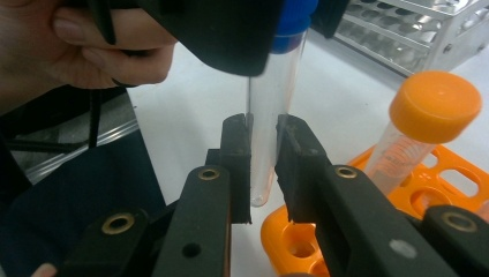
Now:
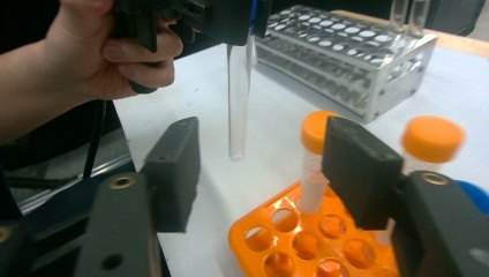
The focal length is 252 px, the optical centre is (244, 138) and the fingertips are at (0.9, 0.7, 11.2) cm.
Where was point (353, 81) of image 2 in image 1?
[406, 34]
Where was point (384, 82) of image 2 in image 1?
[453, 35]
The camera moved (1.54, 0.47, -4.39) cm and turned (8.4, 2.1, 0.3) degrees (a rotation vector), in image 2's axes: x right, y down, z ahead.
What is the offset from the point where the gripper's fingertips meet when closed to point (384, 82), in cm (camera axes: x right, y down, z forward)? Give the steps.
Match in image 1: (453, 35)
Lens distortion: small
With the camera's turn undone = (453, 35) rotated by (-8.4, -2.1, -0.3) degrees = (428, 77)
Disparity in x = 428 - 384 = 44 px
Pixels from centre = 428 - 244 = 184 px
Depth = (focal length * move right - pixels from centre * move ahead) / disparity = (252 * 1.54 - 184 * (-4.39)) / 44 = (388.08 - (-807.76)) / 44 = 1195.84 / 44 = 27.2 cm
Right of the camera: about 15.3 cm
Down from the camera: about -6.1 cm
From the fingertips = (right, down, depth) - fingertips = (15.3, -6.1, 27.2) - (0.9, 0.7, 11.2) = (14.4, -6.8, 16.0) cm
Between the fingers? no
